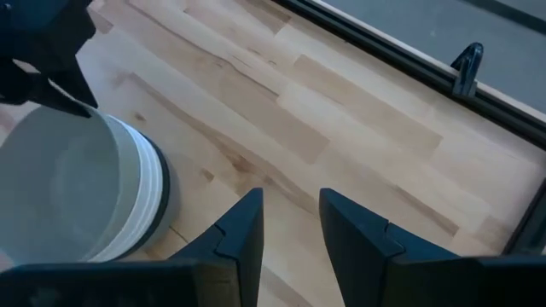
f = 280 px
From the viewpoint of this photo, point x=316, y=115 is 38.5 cm away.
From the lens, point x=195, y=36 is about 45.0 cm away.
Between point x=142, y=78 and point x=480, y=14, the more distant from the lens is point x=480, y=14.
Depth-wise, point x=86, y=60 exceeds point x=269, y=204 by 10.4 cm.
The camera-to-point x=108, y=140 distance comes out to 29.6 cm.
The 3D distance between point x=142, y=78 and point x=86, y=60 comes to 11.3 cm.
